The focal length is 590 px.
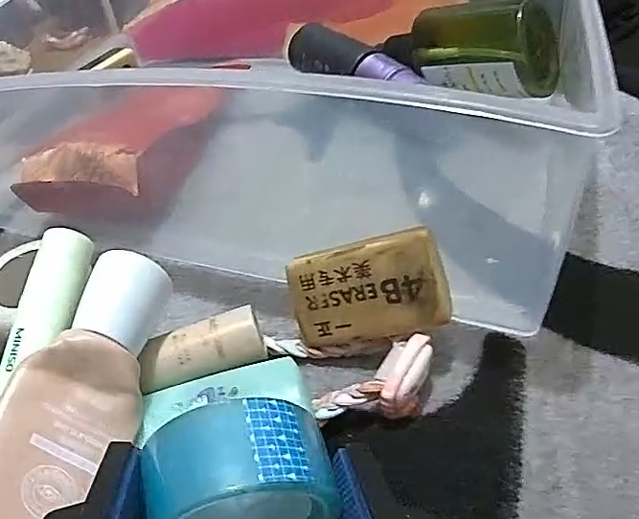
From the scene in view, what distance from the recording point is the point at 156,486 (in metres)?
0.10

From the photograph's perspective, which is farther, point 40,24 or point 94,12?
point 94,12

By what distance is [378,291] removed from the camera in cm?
14.5

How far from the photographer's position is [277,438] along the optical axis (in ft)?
0.33

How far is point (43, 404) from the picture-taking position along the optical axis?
120 mm

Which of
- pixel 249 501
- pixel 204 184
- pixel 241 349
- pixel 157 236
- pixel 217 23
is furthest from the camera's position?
pixel 217 23

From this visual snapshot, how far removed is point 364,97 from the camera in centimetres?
12.2

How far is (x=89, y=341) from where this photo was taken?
0.13m

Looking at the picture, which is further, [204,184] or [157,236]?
[157,236]

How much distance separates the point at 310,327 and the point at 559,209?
0.229 ft

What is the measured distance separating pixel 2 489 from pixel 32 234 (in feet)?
0.43

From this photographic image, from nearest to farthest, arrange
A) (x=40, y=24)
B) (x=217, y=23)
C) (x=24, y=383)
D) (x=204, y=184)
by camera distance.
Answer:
(x=24, y=383) < (x=204, y=184) < (x=40, y=24) < (x=217, y=23)

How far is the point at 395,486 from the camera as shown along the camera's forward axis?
0.13m

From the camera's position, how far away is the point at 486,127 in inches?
4.68

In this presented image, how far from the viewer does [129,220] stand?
0.615ft

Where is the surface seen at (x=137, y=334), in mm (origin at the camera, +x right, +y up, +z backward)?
(-43, -18, -136)

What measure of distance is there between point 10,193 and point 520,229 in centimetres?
17.7

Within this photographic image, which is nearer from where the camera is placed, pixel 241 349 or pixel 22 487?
pixel 22 487

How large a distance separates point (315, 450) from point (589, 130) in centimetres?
8.1

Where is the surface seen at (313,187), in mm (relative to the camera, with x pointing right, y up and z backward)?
(-1, 18, -149)

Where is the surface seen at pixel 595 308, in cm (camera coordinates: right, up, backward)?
(8.5, -1.3, -16.7)

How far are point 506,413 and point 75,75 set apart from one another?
0.481 ft

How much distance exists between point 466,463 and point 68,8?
0.29 m
